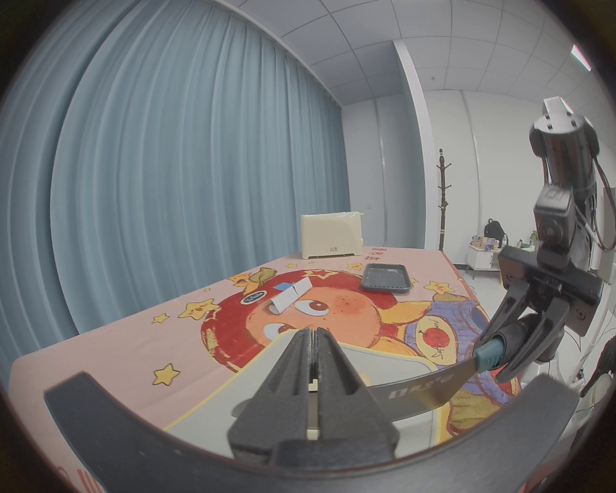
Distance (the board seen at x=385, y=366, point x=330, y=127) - 2.74 m
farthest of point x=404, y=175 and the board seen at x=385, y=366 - point x=404, y=175
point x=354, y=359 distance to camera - 0.16 m
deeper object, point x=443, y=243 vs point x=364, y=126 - point x=364, y=126
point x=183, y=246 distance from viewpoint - 0.71 m
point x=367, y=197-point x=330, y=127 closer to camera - point x=330, y=127
